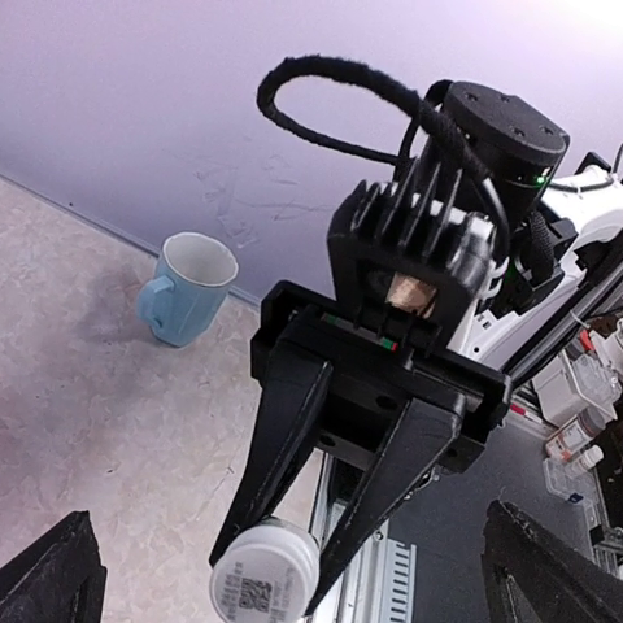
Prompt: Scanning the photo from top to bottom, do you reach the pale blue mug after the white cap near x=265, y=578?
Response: no

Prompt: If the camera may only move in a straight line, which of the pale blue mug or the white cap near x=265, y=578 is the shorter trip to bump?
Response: the white cap

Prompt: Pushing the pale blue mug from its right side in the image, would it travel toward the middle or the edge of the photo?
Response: the edge

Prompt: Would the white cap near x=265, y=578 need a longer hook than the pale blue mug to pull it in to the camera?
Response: no

